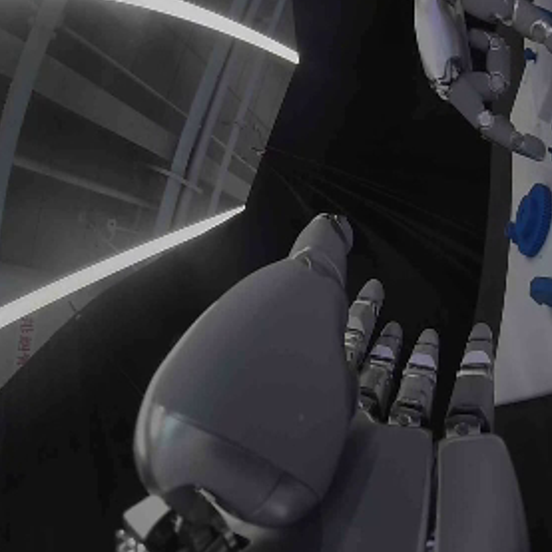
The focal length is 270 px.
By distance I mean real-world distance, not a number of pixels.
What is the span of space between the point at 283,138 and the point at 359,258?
32.52 inches

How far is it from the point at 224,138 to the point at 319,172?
176.4cm

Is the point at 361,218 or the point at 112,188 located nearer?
the point at 361,218

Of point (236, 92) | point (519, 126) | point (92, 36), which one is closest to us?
point (519, 126)

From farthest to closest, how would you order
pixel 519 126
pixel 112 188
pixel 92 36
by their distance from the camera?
pixel 112 188, pixel 92 36, pixel 519 126

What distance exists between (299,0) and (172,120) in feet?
4.80

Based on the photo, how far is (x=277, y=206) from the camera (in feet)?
4.56

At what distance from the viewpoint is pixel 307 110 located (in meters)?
1.48

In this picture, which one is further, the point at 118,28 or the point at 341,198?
the point at 118,28

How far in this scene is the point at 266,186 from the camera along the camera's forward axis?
148.1 centimetres

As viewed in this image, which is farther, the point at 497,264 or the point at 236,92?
the point at 236,92

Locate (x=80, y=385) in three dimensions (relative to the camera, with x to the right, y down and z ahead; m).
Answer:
(-0.606, 0.285, 0.697)

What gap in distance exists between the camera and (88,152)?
179.6 centimetres

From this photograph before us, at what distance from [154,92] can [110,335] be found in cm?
193.4

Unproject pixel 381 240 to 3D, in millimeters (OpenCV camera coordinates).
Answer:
(434, -115, 1051)

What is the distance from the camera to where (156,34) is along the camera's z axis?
1846 millimetres

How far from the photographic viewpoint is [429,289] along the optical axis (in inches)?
34.77

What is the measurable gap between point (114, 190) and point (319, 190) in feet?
5.95

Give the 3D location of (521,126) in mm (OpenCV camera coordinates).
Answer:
(343, -159, 255)

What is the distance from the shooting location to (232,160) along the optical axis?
2.89 metres

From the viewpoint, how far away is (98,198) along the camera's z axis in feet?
6.63

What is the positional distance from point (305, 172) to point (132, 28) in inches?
72.47

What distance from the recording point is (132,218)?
227.6cm
